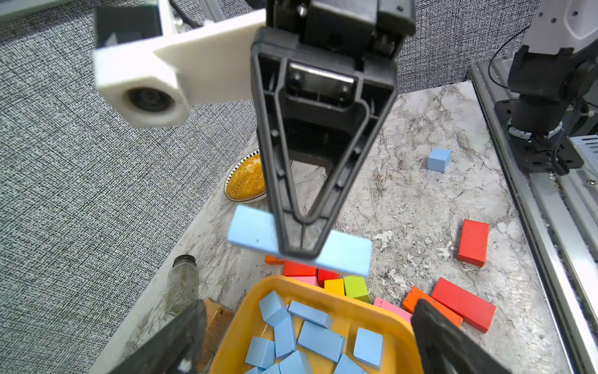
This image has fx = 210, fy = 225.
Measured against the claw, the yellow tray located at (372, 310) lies right.
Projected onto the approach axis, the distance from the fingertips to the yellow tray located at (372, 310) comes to 9.1 cm.
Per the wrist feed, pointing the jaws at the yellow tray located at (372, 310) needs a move down.
